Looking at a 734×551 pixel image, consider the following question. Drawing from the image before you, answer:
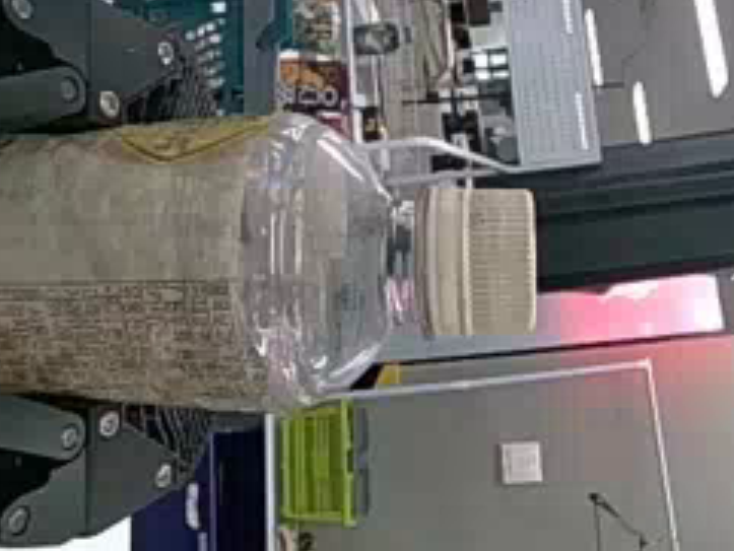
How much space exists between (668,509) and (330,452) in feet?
3.222

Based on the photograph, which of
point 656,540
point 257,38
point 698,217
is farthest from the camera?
point 656,540

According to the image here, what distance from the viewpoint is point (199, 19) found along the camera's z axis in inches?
22.91

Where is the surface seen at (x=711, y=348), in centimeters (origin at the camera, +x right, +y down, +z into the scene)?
(110.1, 23.7, 199.1)

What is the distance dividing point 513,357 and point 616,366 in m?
0.358

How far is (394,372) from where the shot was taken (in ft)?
7.401

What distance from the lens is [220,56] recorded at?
1.881 ft

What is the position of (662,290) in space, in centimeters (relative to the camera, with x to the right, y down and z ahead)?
(97.5, 5.2, 207.6)

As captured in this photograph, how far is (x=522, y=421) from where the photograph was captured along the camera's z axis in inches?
82.95

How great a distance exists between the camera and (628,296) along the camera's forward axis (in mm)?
2097

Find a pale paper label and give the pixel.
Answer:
(95,229)

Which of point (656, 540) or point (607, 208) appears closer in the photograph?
point (607, 208)

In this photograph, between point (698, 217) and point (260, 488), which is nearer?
point (698, 217)

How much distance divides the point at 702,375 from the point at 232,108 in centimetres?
190.3

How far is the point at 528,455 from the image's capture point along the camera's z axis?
2.082 m

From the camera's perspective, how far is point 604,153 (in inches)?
60.39

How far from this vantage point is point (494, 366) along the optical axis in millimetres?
2178

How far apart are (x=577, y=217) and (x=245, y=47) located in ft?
3.522
